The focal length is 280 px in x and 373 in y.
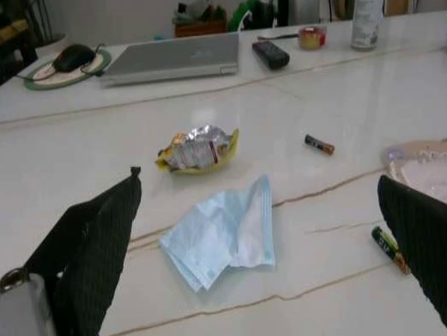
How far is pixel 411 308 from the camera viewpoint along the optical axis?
0.238m

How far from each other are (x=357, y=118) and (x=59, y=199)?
461mm

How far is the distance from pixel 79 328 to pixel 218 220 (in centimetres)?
23.4

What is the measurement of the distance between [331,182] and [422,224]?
27.5 centimetres

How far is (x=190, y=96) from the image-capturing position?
0.568 metres

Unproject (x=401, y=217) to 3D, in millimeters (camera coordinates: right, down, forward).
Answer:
(67, 14, 101)

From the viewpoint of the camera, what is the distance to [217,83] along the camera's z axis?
1.937ft

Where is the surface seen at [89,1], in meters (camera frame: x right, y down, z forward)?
(-1.125, -1.043, 2.382)

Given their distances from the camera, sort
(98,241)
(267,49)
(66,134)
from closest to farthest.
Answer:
1. (98,241)
2. (66,134)
3. (267,49)

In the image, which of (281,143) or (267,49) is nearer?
(281,143)

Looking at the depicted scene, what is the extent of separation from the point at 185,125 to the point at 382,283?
349mm

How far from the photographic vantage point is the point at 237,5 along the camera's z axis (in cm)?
236.7

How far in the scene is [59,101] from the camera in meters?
0.623

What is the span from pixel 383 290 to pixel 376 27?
506 mm

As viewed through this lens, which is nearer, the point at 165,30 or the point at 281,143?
the point at 281,143

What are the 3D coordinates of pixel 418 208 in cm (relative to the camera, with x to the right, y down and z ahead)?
(6.7, 1.0, 9.3)

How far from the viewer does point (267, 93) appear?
53.5 cm

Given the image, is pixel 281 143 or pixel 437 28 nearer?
pixel 281 143

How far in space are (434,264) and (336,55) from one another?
0.604 meters

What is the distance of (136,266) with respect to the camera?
0.996 feet

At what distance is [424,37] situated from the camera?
25.01 inches

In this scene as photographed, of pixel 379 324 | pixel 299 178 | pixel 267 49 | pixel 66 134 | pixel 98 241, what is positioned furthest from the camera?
pixel 267 49

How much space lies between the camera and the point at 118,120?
53.1 cm
